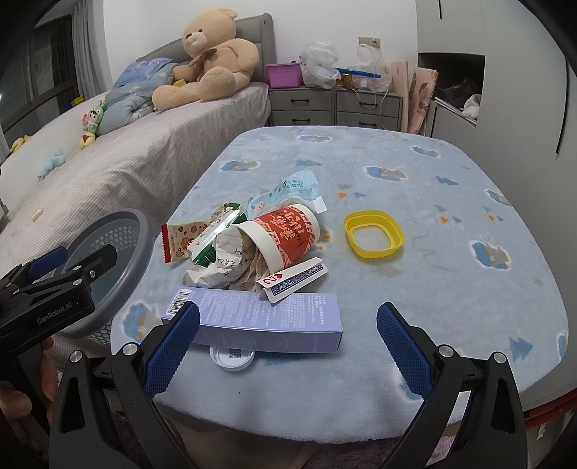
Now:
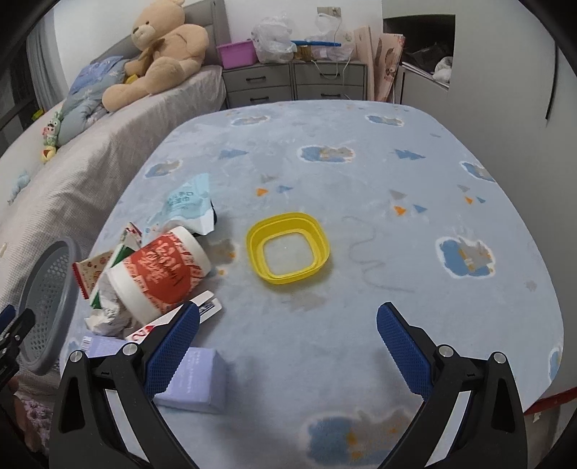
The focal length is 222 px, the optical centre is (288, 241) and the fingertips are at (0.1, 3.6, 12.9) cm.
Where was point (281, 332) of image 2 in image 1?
[373, 291]
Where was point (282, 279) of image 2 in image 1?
[372, 253]
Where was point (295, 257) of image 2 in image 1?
[377, 242]
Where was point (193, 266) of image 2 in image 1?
[311, 234]
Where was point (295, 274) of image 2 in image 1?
[380, 251]
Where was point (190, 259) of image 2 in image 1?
[310, 228]
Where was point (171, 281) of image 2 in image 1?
[297, 242]
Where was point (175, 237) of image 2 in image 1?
[298, 210]
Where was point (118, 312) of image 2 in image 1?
[239, 264]
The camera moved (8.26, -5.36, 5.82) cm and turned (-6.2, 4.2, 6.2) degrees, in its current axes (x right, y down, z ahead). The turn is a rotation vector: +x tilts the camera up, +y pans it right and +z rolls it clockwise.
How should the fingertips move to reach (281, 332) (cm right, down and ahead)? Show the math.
Match in image 1: (373, 291)
Lens distortion: too large to triangulate
Depth by eye ≈ 16.7 cm
Right of the camera ≈ -0.6 cm
Down from the camera ≈ 7.3 cm
Offset = (right, down, depth) − fingertips = (-0.6, 7.3, 16.7) − (0.1, 3.6, 12.9) = (-0.7, 3.7, 3.8) cm
Would the fingertips close on that exact spot? no
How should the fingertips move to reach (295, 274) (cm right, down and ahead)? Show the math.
Match in image 1: (380, 251)
Lens distortion: too large to triangulate
Depth by eye ≈ 18.8 cm
Right of the camera = (x − centre x) × depth ÷ focal length = (295 − 288) × 18.8 ÷ 222 = 0.6 cm
Down from the camera = (y − centre y) × depth ÷ focal length = (274 − 241) × 18.8 ÷ 222 = 2.8 cm
Offset = (right, down, depth) − fingertips = (0.6, 2.8, 18.8) − (0.1, 3.6, 12.9) = (0.5, -0.8, 5.9) cm
Would the fingertips close on that exact spot? no
